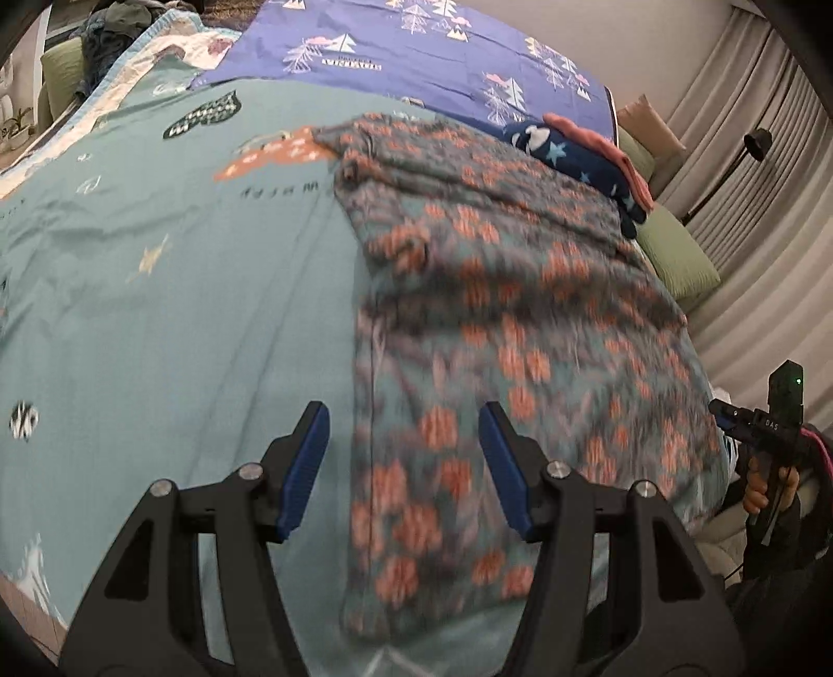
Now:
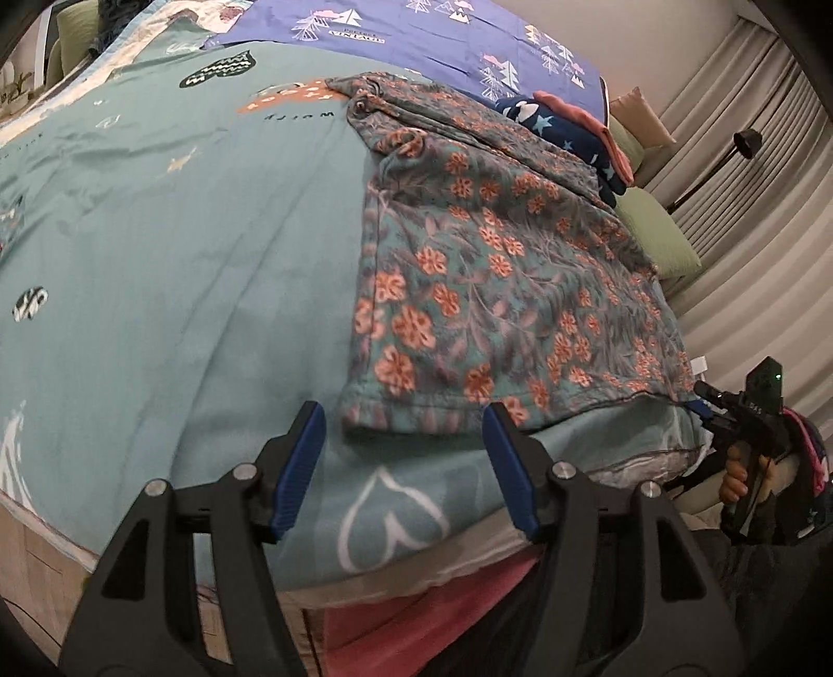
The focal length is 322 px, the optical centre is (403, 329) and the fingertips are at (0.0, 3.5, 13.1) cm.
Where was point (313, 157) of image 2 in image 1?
[294, 262]
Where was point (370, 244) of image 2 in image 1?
[363, 422]
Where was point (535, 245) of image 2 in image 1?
[562, 350]
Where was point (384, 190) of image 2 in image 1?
[379, 321]
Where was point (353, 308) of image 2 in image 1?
[348, 511]
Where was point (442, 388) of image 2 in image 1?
[447, 583]
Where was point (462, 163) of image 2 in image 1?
[476, 266]
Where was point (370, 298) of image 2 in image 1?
[367, 502]
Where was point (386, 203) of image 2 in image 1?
[381, 348]
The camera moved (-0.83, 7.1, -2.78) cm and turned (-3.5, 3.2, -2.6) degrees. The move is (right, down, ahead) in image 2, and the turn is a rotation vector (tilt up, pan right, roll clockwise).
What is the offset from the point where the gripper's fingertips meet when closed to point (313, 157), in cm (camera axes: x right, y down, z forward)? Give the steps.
Same point in image 1: (294, 262)
Lens distortion: too large to triangulate
Estimated depth: about 20.0 cm
Right of the camera: about -6.5 cm
Down from the camera: about -12.3 cm
Offset = (right, down, depth) - fingertips = (-6.5, -12.3, 20.0) - (0.0, 3.5, 13.1) = (-6.5, -15.8, 6.9) cm
Is that point where the fingertips would close? no
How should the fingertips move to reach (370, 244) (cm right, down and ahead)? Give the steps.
Same point in image 1: (363, 422)
Lens distortion: small
With the camera's turn undone = (363, 422) rotated by (3.5, -3.2, 2.6) degrees = (342, 399)
Shift in y = 399 - 244 = 155 px
Pixels from centre = 399 - 329 = 70 px
Depth = (focal length * move down - pixels from centre * move ahead) / shift = (322 * 7.1 - 70 * (-2.78)) / 155 = (2286.2 - (-194.6)) / 155 = 2480.8 / 155 = 16.0 cm
Right of the camera: about -1.7 cm
Down from the camera: about -4.4 cm
Offset = (right, down, depth) - fingertips = (-1.7, -4.4, 16.0) - (0.0, 3.5, 13.1) = (-1.7, -7.9, 2.9) cm
Is that point where the fingertips would close? no
